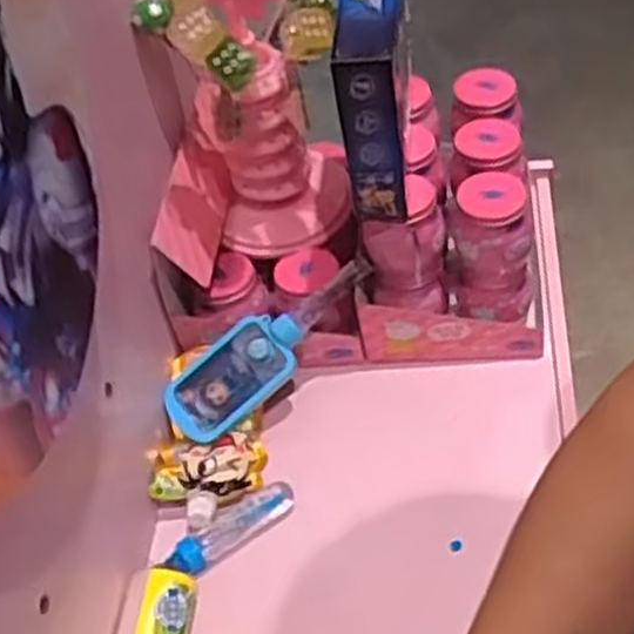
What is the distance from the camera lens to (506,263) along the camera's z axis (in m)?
0.73

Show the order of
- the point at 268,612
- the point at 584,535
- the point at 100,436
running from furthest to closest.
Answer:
the point at 100,436 > the point at 268,612 > the point at 584,535

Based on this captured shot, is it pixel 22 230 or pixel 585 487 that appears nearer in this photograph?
pixel 585 487

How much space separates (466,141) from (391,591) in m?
0.36

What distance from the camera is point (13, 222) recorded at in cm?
46.6

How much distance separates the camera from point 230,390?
777 mm

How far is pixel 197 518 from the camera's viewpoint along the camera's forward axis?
711 millimetres

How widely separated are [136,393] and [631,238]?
1.53 m

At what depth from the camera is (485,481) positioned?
0.73 meters

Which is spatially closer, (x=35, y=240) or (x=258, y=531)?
(x=35, y=240)

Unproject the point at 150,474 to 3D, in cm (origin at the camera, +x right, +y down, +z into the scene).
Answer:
(-12.9, 12.5, 75.6)

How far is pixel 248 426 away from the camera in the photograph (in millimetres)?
761

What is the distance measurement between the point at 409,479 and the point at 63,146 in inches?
14.66

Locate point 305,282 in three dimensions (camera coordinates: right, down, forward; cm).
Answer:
(-0.8, -2.8, 77.8)

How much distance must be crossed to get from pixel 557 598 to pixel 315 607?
0.962ft

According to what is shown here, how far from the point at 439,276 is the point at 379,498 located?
192 mm

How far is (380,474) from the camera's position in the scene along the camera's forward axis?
2.445ft

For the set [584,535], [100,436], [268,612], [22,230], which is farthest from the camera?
[100,436]

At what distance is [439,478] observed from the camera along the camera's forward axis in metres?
0.73

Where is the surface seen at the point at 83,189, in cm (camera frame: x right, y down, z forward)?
(-12.7, -7.0, 54.3)

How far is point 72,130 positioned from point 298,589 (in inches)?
14.15

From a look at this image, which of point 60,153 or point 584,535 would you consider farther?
point 60,153

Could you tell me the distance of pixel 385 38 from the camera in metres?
0.63
